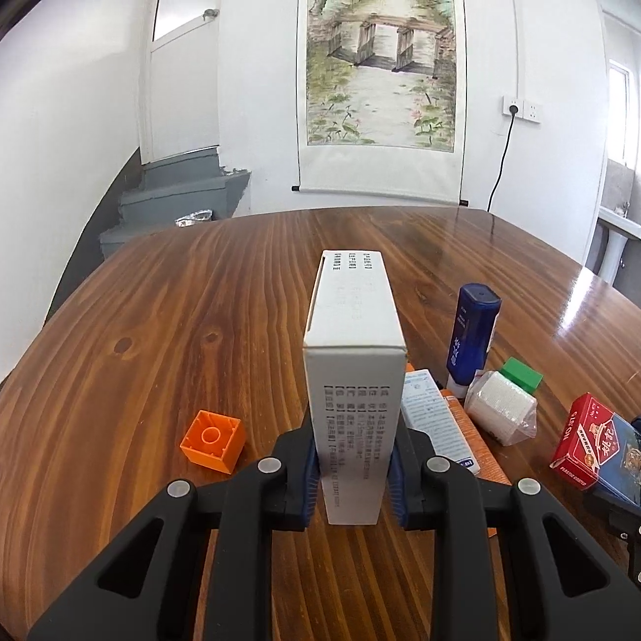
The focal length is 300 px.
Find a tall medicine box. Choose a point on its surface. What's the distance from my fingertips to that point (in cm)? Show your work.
Where the fingertips would meet: pixel (349, 408), depth: about 13.1 cm
Tall medicine box: pixel (352, 390), depth: about 7.0 cm
Forward = object depth - fingertip depth = 7.0 - 13.1 = -6.1 cm
Right of the fingertips: about 0.1 cm
Down from the fingertips: about -2.0 cm
Straight-line distance = sqrt(forward^2 + right^2 + down^2) = sqrt((-6.1)^2 + 0.1^2 + (-2.0)^2) = 6.4 cm
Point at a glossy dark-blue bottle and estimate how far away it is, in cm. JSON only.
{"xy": [471, 340], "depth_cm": 18.3}
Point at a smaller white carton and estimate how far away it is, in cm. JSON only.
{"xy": [436, 419], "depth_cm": 14.8}
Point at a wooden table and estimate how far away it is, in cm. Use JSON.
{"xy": [167, 336], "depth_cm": 27.7}
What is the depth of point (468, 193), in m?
1.117
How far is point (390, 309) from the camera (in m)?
0.076
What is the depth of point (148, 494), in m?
0.141
